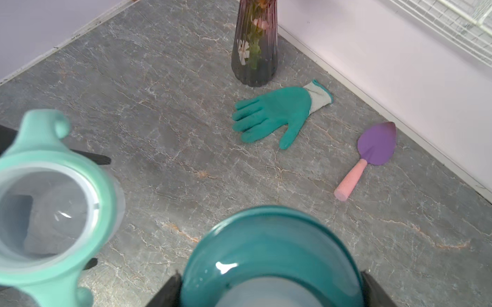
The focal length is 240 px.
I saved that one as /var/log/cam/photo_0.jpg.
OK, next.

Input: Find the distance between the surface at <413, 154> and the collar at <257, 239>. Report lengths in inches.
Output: 21.4 inches
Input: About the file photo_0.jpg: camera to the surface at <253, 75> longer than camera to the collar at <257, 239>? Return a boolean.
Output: true
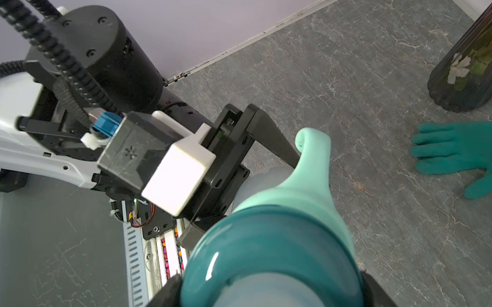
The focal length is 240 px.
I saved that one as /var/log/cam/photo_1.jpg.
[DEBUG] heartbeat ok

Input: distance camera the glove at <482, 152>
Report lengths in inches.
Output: 13.9 inches
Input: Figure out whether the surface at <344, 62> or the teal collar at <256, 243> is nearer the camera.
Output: the teal collar at <256, 243>
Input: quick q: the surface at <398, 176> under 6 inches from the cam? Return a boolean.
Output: false
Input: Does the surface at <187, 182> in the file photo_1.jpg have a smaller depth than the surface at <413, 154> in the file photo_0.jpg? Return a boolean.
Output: true
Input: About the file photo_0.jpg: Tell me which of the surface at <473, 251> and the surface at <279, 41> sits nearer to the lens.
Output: the surface at <473, 251>
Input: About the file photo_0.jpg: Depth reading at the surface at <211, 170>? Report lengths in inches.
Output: 18.1 inches
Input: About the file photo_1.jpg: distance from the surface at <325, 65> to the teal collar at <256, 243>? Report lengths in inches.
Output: 20.4 inches
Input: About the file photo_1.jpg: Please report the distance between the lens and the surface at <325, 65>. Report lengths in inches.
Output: 20.3 inches
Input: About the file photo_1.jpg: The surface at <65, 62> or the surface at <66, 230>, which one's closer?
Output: the surface at <65, 62>
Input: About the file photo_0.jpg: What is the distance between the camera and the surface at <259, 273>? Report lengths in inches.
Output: 2.9 inches
